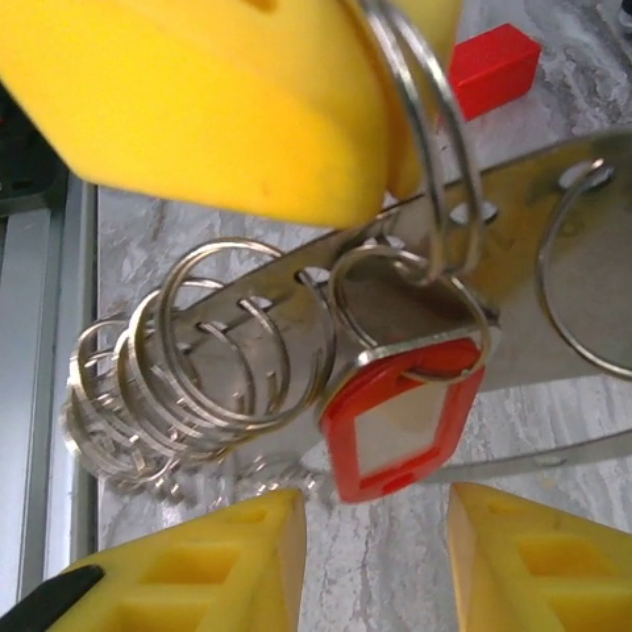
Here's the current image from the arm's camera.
Prompt: Am I, at my fingertips, closer than 20 inches to the red block at (494, 65)? Reply YES or NO.
Response: YES

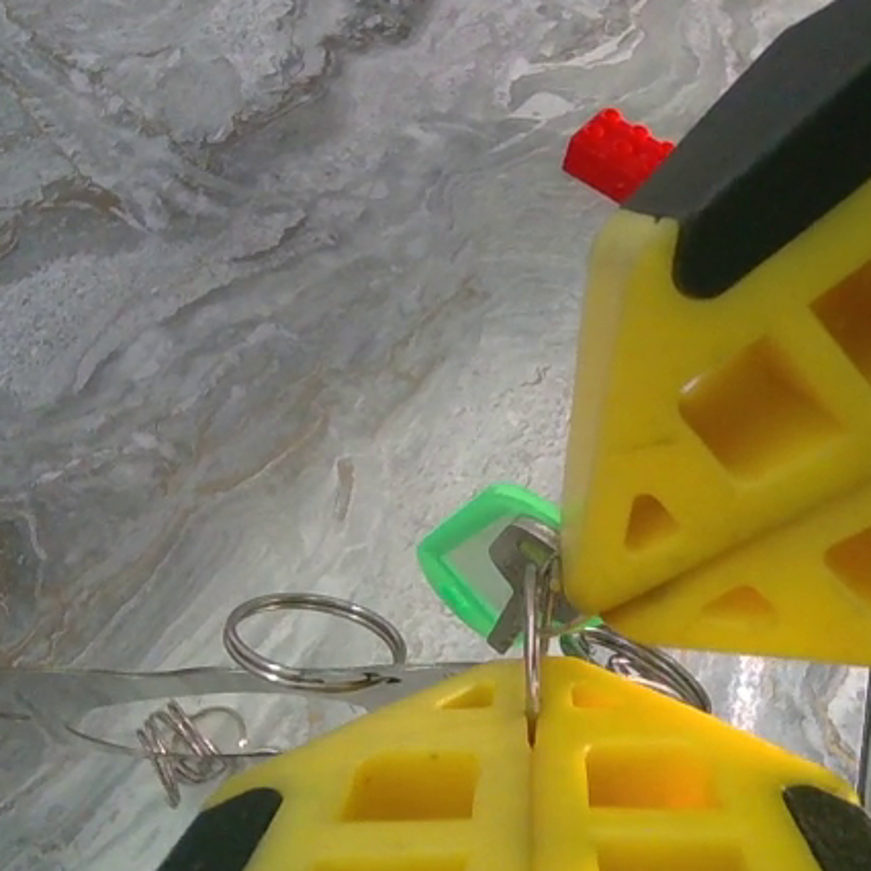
Prompt: Am I, at my fingertips, closer than 5 inches to the red block at (612, 156)? Reply YES or NO.
Response: NO

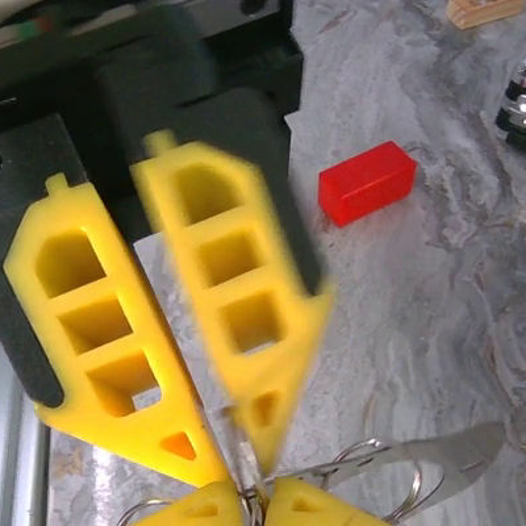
Prompt: Am I, at my fingertips, closer than 6 inches to the red block at (371, 180)? Reply YES or NO.
Response: NO

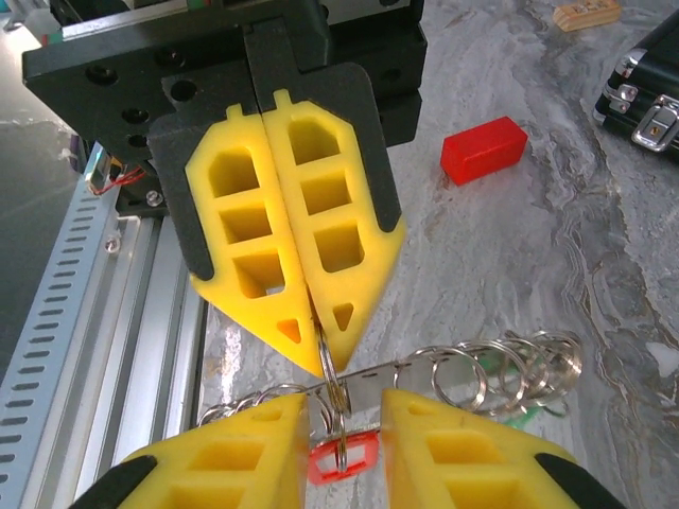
Prompt: Am I, at my fingertips, closer than 26 inches to the red block at (474, 153)? Reply YES or NO.
Response: YES

